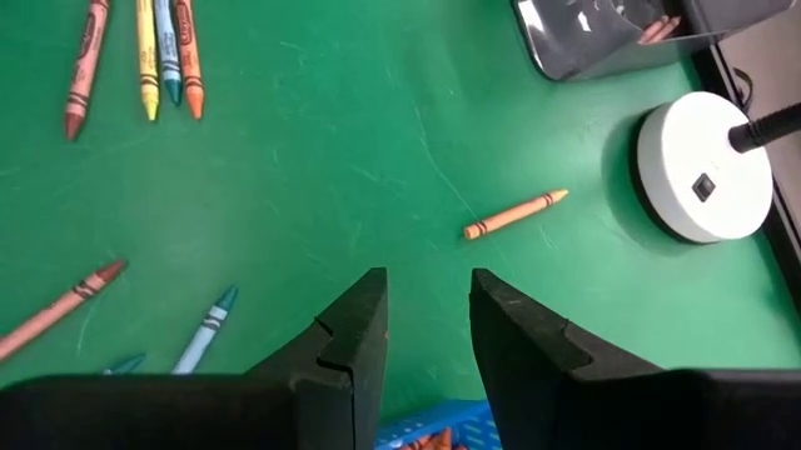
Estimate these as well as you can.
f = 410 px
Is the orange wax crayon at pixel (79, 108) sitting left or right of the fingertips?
left
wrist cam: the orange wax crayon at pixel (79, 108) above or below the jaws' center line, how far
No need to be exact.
up 4 centimetres
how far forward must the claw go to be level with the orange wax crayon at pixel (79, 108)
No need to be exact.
12 centimetres
